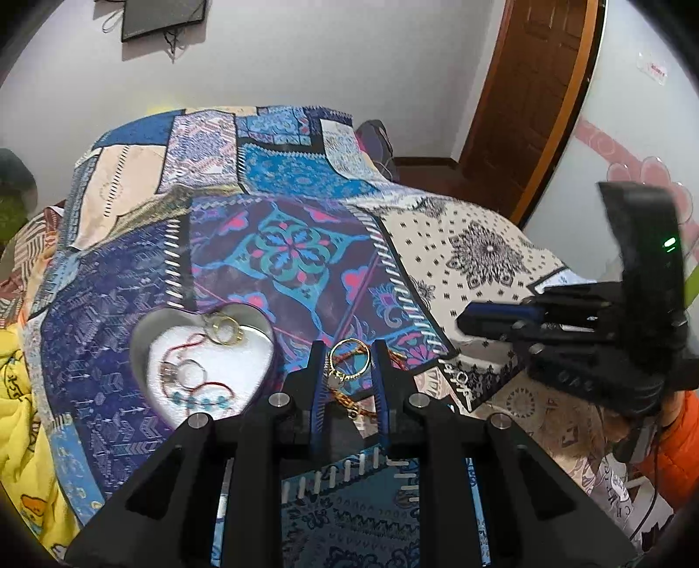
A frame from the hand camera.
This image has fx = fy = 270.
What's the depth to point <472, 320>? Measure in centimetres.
16.8 centimetres.

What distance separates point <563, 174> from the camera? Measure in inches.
31.6 inches.

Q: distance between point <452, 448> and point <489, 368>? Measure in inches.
6.9 inches.

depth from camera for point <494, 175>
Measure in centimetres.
166.2 centimetres.

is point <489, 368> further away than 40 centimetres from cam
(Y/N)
N.

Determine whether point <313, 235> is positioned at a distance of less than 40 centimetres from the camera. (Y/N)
Y.

